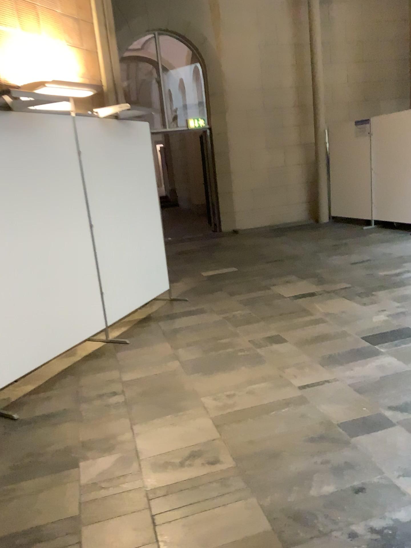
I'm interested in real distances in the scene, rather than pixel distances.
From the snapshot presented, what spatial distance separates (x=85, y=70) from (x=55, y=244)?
5.89 ft

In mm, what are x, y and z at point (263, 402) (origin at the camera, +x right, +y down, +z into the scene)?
(347, 793, 2775)

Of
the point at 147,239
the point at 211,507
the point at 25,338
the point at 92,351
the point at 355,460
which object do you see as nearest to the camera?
the point at 211,507

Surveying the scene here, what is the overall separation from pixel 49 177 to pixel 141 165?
1.36 meters

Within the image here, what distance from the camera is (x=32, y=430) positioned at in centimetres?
275

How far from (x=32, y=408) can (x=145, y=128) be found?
296 centimetres

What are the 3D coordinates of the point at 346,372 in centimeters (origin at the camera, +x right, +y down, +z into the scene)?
(94, 67, 303)

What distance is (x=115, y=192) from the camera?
4.21m

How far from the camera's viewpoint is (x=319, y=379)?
299 cm

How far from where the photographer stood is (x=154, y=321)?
14.6 ft

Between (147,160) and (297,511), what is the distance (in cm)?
370

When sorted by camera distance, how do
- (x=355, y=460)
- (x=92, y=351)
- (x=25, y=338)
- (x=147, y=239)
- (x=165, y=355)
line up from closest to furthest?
(x=355, y=460) → (x=25, y=338) → (x=165, y=355) → (x=92, y=351) → (x=147, y=239)

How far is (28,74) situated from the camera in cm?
359

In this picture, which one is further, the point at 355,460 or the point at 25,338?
the point at 25,338

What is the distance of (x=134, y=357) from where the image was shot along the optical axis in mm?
3662

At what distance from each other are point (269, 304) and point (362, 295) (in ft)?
3.04

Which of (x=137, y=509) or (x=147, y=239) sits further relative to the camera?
(x=147, y=239)

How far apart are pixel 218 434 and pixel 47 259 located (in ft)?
6.03

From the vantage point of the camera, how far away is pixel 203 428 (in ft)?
8.47

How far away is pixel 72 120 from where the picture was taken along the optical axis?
3676mm

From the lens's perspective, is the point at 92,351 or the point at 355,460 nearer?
the point at 355,460

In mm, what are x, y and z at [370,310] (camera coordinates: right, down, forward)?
(1497, 347, 4156)

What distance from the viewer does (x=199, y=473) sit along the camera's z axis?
7.26 feet
